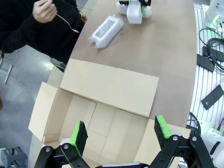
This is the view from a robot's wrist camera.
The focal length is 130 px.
> Give me the depth of the spot at pixel <126, 8>. Give it in inches.
It's roughly 21.2 inches from the lens.
> Which one is less deep in the scene, the spot at pixel <136, 31> or the spot at pixel <72, 17>?
Looks like the spot at pixel <136, 31>.
> How long would a straight line from the cardboard box near <105, 119> to the spot at pixel <208, 59> be (inches)?
24.6 inches or so.
> The spot at pixel <191, 61>: more than 28 inches from the lens or not?
no
> What's the distance from my viewpoint to the cardboard box near <105, 119> (inches)?
Maybe 19.1 inches.
> Quick one: depth of the spot at pixel <17, 86> (inches)?
About 81.6 inches from the camera.
